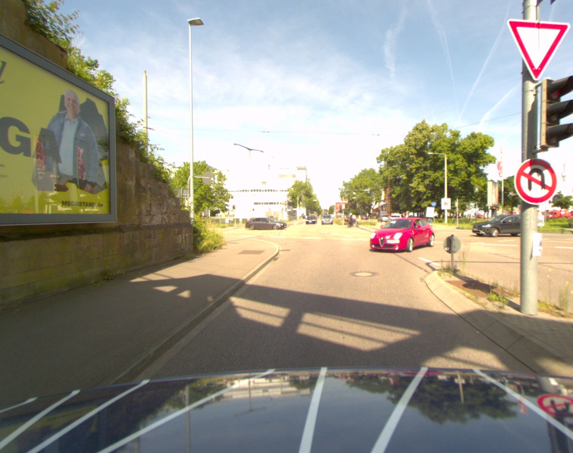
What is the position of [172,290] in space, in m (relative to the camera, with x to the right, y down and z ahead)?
(-2.41, 1.39, 6.96)

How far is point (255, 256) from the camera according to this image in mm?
12143

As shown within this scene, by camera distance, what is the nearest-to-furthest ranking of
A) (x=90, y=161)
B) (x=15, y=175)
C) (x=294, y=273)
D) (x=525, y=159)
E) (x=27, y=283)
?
(x=15, y=175), (x=27, y=283), (x=90, y=161), (x=294, y=273), (x=525, y=159)

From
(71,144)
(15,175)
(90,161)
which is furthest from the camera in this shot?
(90,161)

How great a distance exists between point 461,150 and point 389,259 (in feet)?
183

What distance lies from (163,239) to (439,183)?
59463mm

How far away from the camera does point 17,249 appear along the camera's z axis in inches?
215

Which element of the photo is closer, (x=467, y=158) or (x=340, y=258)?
(x=340, y=258)

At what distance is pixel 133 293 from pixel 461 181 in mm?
65467

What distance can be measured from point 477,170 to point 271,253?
2229 inches

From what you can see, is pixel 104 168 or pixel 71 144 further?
pixel 104 168

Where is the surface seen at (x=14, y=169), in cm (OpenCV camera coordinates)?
(-412, -90, 519)

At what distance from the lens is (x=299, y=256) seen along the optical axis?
12.4 metres

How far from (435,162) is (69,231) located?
67.8 meters

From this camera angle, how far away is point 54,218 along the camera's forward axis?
5.88m

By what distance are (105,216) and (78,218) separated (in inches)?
25.1

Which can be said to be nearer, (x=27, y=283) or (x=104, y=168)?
(x=27, y=283)

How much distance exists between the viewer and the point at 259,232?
30124 mm

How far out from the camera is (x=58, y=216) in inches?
234

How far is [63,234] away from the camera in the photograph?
21.0ft

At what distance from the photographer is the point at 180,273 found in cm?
871

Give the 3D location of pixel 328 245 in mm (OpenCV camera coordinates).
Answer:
(2429, 1045, 16076)

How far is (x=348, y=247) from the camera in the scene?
15.0 metres
